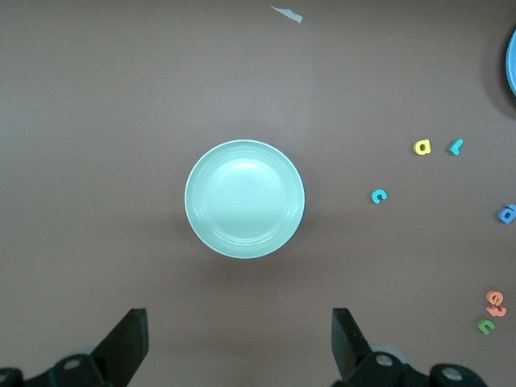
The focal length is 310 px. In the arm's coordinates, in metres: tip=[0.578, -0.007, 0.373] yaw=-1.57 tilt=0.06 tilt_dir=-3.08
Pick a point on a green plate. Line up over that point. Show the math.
Green plate: at (244, 193)
Going straight down, the gripper lands at: (253, 201)
Offset right in the image ≈ -0.015 m
Offset up in the image ≈ 0.014 m
Image right, in the arm's axes = (cos(yaw), sin(yaw)) = (cos(-1.57), sin(-1.57)) = (0.001, -1.000)
Image up, in the arm's axes = (-sin(yaw), cos(yaw)) = (1.000, 0.001)
Move = offset right × image right + offset up × image up = -0.015 × (0.001, -1.000) + 0.014 × (1.000, 0.001) = (0.014, 0.015) m
Target = tip + move = (0.578, -0.007) + (0.014, 0.015) = (0.592, 0.008) m
Distance to move = √(0.014² + 0.015²) = 0.021 m
Lined up before moving (within 0.02 m)? 0.021 ≥ 0.02, so no
